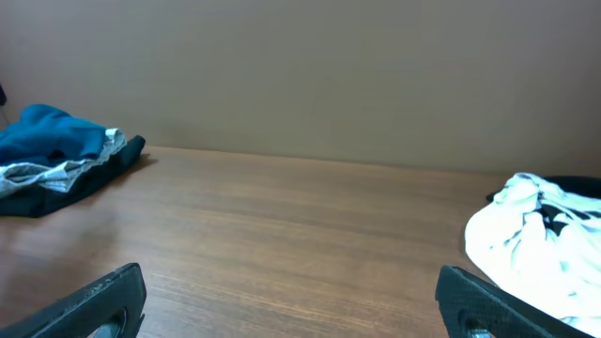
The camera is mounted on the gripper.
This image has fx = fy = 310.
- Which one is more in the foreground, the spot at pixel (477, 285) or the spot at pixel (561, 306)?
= spot at pixel (477, 285)
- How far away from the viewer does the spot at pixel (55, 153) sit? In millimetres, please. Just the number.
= 518
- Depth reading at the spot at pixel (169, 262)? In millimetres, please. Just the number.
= 376
